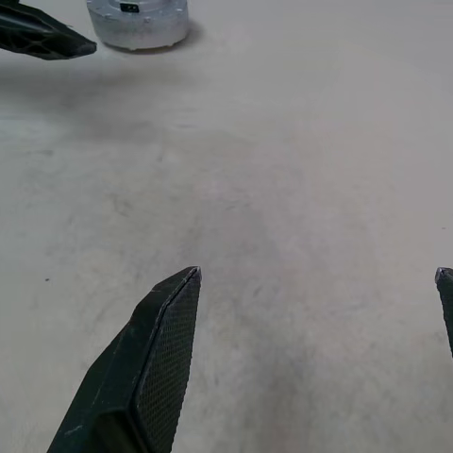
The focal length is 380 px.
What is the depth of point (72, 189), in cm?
21.3
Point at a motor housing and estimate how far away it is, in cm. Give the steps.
Pixel: (139, 21)
Edges: (92, 25), (188, 25)
Span in pixels = 188 − 92 = 96 px
True span ≈ 7.8 cm
Depth = focal length × true span ÷ span in pixels = 380 × 7.8 ÷ 96 = 30.9 cm
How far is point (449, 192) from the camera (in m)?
0.231
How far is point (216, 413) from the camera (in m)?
0.137
